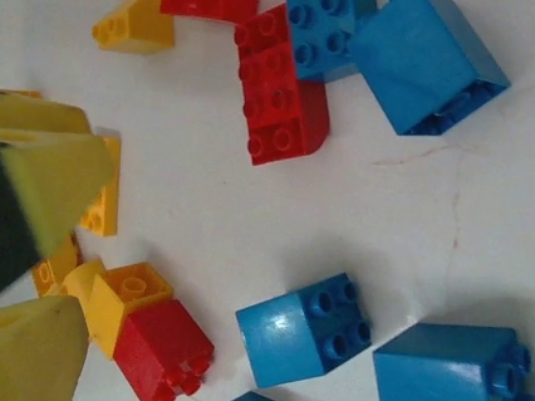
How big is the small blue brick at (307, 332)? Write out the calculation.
Real size ≈ 5.0 cm
Endpoints: (248, 354), (364, 312)
Size in pixels = √((364 − 248)² + (354 − 312)²) = 123 px
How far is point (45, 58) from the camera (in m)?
0.379
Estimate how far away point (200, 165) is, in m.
0.266
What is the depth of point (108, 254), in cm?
32.6
